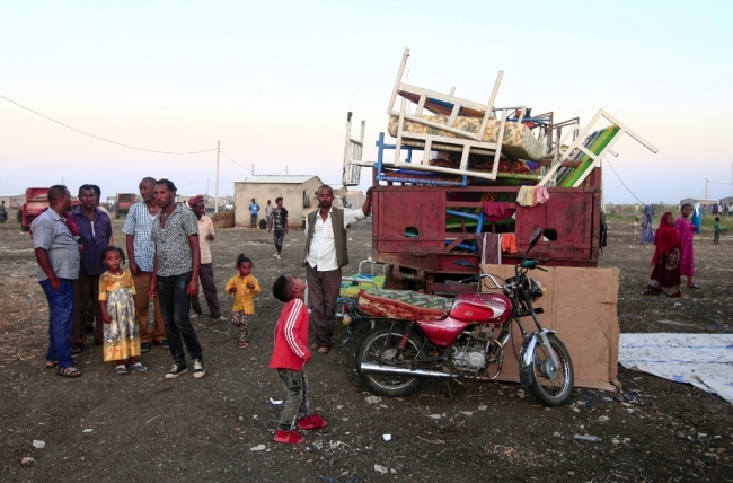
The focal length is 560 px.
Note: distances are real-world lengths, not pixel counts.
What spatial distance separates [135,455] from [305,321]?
1.48 metres

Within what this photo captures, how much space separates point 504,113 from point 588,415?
307cm

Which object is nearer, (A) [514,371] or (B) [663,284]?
(A) [514,371]

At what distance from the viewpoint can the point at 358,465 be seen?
3.81 m

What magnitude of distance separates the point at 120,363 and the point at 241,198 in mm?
27746

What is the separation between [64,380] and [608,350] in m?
5.18

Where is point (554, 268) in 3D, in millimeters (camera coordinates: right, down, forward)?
(1832, 259, 5512)

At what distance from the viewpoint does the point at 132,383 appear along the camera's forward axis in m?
5.38

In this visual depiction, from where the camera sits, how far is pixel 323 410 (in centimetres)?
475

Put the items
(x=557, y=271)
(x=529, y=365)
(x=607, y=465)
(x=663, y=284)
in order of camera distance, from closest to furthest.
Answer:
1. (x=607, y=465)
2. (x=529, y=365)
3. (x=557, y=271)
4. (x=663, y=284)

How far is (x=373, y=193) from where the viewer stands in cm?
608

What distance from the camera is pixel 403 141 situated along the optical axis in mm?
6059

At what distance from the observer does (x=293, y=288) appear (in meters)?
4.25

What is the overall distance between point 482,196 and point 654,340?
2.78m

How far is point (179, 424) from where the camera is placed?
4422 millimetres

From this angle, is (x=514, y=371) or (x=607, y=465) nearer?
(x=607, y=465)

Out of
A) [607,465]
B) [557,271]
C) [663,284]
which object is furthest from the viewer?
[663,284]

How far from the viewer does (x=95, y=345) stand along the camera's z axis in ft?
21.5

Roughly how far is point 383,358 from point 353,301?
1.92 metres

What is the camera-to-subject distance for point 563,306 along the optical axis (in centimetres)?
552

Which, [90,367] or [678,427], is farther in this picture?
[90,367]

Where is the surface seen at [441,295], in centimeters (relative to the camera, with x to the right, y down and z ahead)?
(81, 58, 611)

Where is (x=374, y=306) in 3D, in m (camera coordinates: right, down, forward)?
(0.07, 0.56, 4.84)
